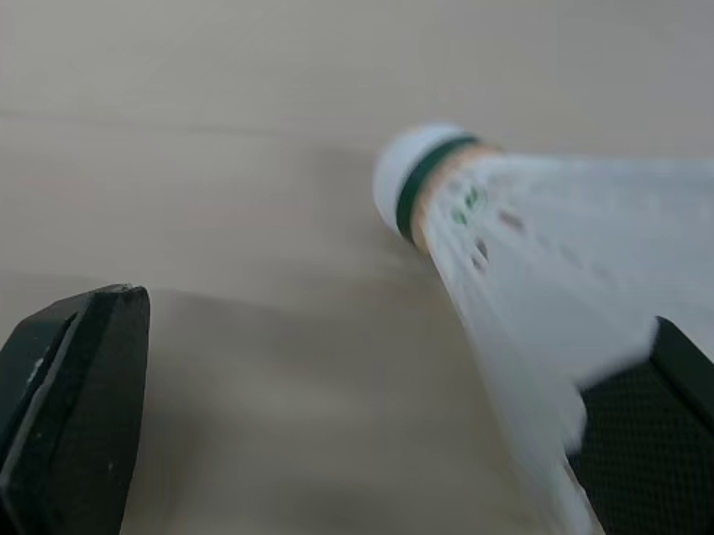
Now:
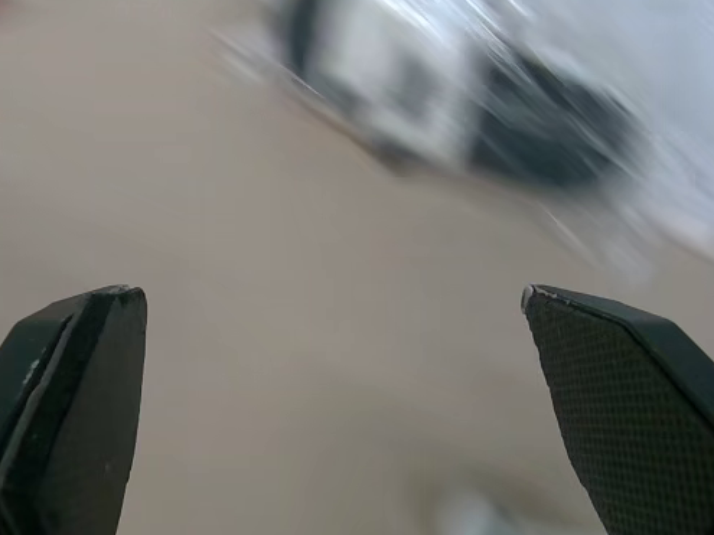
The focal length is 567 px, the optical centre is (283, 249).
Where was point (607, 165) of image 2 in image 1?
out of view
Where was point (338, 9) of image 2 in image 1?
out of view
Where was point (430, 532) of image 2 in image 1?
out of view
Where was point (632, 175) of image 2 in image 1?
out of view
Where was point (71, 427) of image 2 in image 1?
on the gripper
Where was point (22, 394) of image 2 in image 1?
on the gripper
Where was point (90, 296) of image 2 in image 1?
on the gripper
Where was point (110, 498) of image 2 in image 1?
on the gripper
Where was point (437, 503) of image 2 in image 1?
out of view
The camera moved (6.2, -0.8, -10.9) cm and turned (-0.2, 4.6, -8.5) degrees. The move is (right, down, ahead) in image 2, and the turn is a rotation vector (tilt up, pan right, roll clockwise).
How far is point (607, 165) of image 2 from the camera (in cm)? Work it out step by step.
Same point in image 1: out of view, so can't triangulate
Depth by eye ≈ 35.4 cm
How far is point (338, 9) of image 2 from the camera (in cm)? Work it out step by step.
Same point in image 1: out of view, so can't triangulate
Depth by eye ≈ 34.8 cm
